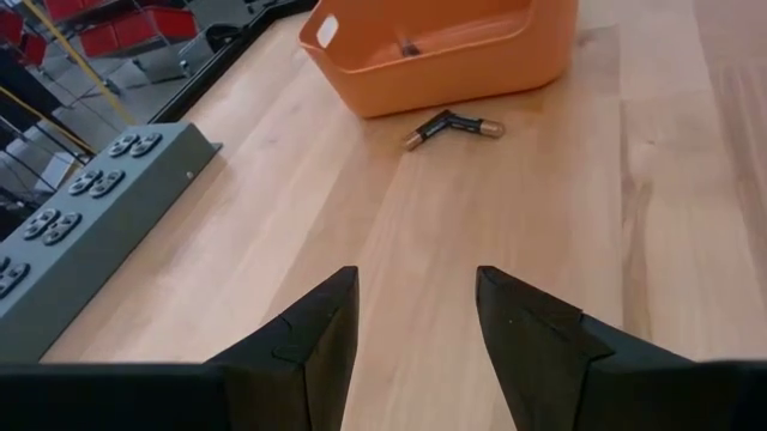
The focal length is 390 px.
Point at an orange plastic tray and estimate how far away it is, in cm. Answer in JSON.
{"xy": [456, 60], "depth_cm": 26.4}
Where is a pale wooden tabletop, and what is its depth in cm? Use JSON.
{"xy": [671, 240], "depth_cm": 17.7}
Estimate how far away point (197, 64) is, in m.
3.414
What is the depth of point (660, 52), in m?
0.260
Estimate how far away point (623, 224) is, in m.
0.190
